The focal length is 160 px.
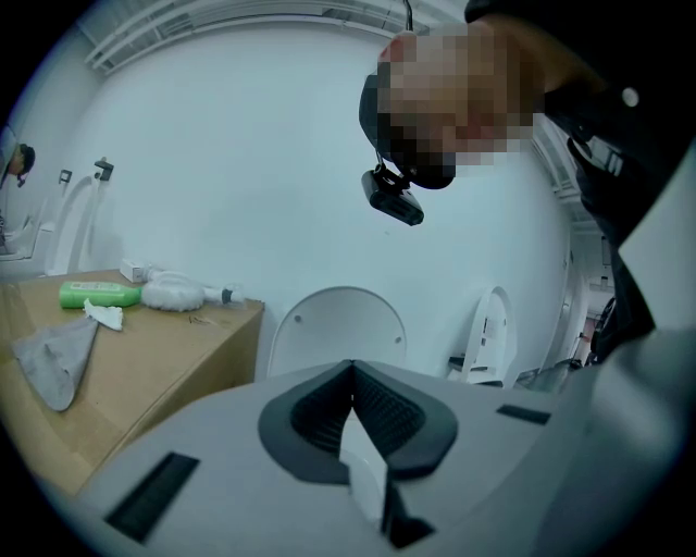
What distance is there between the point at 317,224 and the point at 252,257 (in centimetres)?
25.7

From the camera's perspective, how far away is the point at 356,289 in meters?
0.409

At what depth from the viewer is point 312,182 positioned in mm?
545

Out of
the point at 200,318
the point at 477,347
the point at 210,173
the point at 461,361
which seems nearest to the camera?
the point at 200,318

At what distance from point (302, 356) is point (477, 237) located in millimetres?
959

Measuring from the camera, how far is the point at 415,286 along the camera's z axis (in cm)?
66.7

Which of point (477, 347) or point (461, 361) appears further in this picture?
point (461, 361)

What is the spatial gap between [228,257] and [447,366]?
115.4cm

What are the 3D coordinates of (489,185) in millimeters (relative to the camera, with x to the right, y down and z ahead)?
(848, -565, 720)

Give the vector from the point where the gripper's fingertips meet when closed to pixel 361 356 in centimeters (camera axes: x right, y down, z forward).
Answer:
(2.7, 14.8, 29.7)

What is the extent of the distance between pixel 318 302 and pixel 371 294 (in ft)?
0.448

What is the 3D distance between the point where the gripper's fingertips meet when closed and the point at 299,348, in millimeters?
316

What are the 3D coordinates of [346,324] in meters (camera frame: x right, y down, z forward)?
(-0.004, 0.113, 0.402)

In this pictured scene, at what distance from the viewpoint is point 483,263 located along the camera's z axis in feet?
2.442

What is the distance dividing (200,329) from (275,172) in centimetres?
55.9

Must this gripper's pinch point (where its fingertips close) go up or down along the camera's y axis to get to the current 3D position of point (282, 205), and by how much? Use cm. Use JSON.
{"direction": "up", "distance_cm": 32.0}

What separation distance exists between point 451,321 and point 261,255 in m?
0.898

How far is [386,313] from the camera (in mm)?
422

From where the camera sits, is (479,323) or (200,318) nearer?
(200,318)

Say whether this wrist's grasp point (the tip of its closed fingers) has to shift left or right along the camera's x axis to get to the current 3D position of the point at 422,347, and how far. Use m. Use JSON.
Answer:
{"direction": "right", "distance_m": 0.345}

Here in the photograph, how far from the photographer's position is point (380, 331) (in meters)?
0.417

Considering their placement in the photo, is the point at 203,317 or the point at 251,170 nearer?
the point at 203,317

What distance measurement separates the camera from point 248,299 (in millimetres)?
547

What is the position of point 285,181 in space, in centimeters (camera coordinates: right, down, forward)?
(-22.8, -36.0, 52.5)

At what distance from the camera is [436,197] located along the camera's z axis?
0.649 meters

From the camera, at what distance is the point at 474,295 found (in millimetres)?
749

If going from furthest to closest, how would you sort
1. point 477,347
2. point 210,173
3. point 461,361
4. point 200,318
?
1. point 461,361
2. point 477,347
3. point 210,173
4. point 200,318
